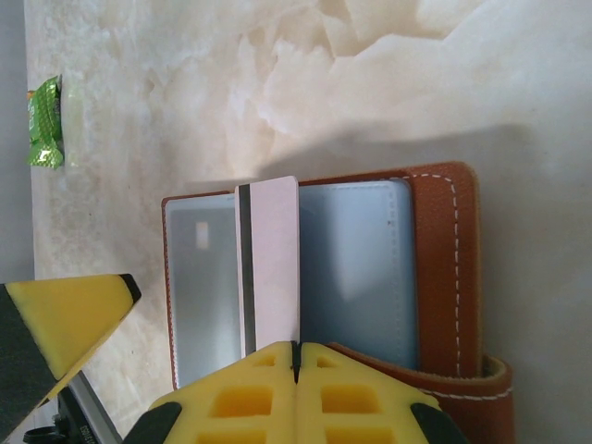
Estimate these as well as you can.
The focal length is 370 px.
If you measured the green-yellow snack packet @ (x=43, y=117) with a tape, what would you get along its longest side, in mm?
About 81 millimetres, I think.
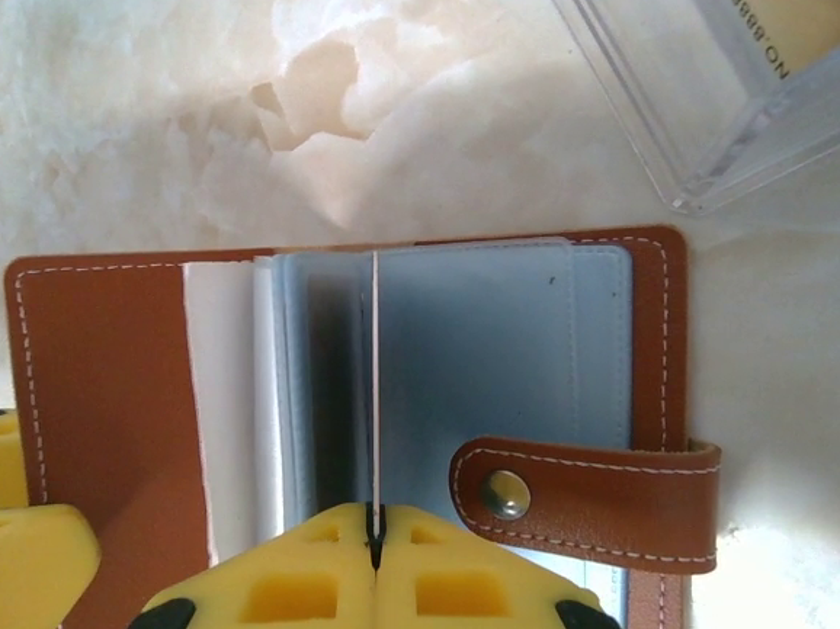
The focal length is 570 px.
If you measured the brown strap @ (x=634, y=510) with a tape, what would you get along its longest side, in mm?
About 44 millimetres, I think.
